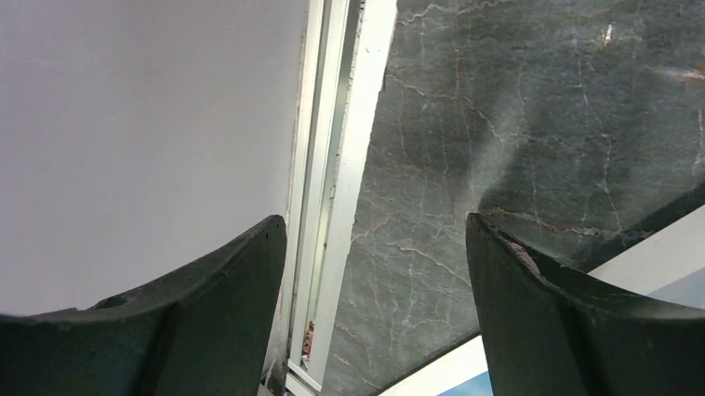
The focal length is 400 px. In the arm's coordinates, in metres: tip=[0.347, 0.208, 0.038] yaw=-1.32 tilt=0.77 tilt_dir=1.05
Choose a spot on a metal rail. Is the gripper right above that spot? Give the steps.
Metal rail: at (337, 164)
Where the gripper would land: (410, 199)
Offset right in the picture: about -0.056 m
Offset up in the picture: about -0.001 m
Picture right, in the arm's axes = (cos(yaw), sin(yaw)) = (cos(-1.32), sin(-1.32)) = (0.248, -0.969)
Picture up, in the arm's axes = (-sin(yaw), cos(yaw)) = (0.969, 0.248)
Move = offset right * picture right + offset up * picture up = -0.056 * (0.248, -0.969) + (-0.001) * (0.969, 0.248) = (-0.015, 0.054) m
New position = tip + move = (0.347, 0.208) + (-0.015, 0.054) = (0.332, 0.262) m
Distance to move = sqrt((-0.015)^2 + 0.054^2) = 0.056 m
Lined up (within 0.02 m)? 0.056 >= 0.02, so no
